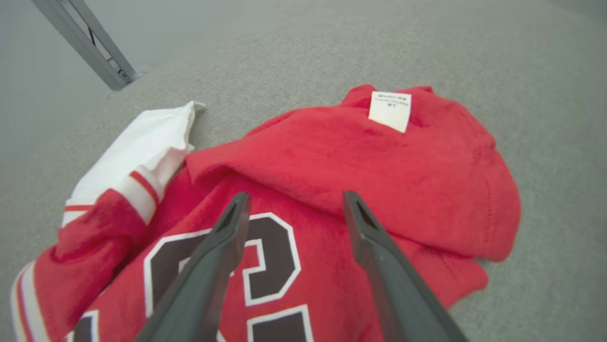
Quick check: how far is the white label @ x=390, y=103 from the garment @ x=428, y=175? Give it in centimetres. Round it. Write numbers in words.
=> five centimetres
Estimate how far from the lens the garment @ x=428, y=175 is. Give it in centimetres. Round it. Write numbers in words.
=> thirteen centimetres
